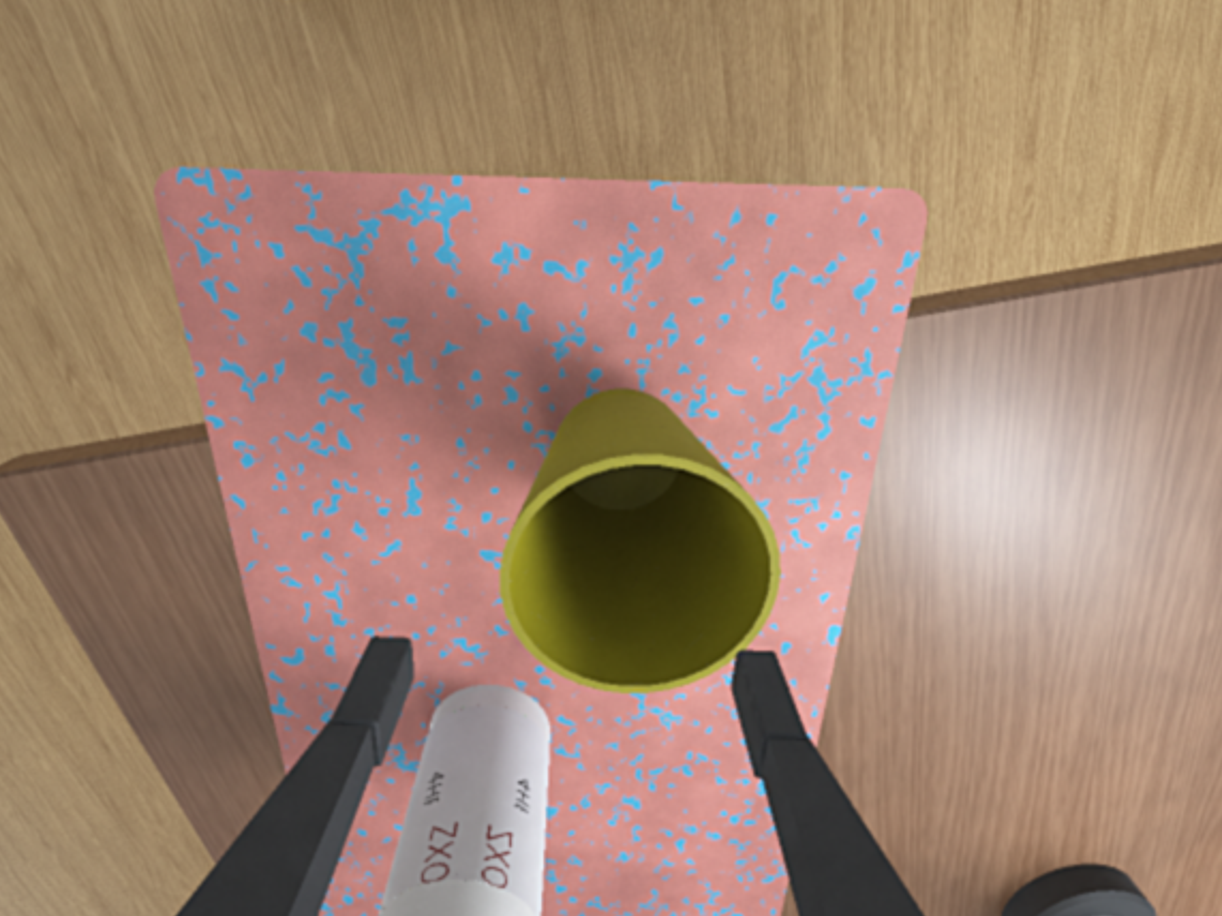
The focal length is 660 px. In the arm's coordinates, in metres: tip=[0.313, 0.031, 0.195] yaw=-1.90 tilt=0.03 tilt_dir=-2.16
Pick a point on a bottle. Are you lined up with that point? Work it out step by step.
Bottle: pixel (465, 878)
Where the gripper would land: (576, 418)
Error right in the image ~ -0.037 m
Error up in the image ~ -0.153 m
Image right, in the arm's axes = (cos(yaw), sin(yaw)) = (cos(-1.90), sin(-1.90)) = (-0.323, -0.946)
Image up, in the arm's axes = (-sin(yaw), cos(yaw)) = (0.946, -0.323)
Move = error right * image right + error up * image up = -0.037 * (-0.323, -0.946) + (-0.153) * (0.946, -0.323) = (-0.133, 0.084) m
New position = tip + move = (0.313, 0.031) + (-0.133, 0.084) = (0.180, 0.115) m
Length of the move = sqrt((-0.133)**2 + 0.084**2) = 0.157 m
Lined up (within 0.02 m)? 0.157 >= 0.02, so no
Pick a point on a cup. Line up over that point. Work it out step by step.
Cup: pixel (636, 553)
Where the gripper would land: (576, 418)
Error right in the image ~ 0.027 m
Error up in the image ~ -0.048 m
Image right, in the arm's axes = (cos(yaw), sin(yaw)) = (cos(-1.90), sin(-1.90)) = (-0.323, -0.946)
Image up, in the arm's axes = (-sin(yaw), cos(yaw)) = (0.946, -0.323)
Move = error right * image right + error up * image up = 0.027 * (-0.323, -0.946) + (-0.048) * (0.946, -0.323) = (-0.054, -0.010) m
New position = tip + move = (0.313, 0.031) + (-0.054, -0.010) = (0.259, 0.021) m
Length of the move = sqrt((-0.054)**2 + (-0.010)**2) = 0.055 m
Already lined up (within 0.02 m)? 0.055 >= 0.02, so no
